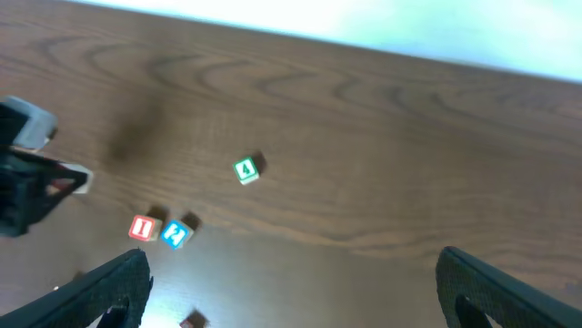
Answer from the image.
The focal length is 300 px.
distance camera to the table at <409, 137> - 49.0 cm
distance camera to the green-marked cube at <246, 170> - 44.3 cm
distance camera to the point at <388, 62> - 52.2 cm
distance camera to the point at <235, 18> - 53.5 cm
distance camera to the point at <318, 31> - 53.2 cm
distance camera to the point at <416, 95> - 50.8 cm
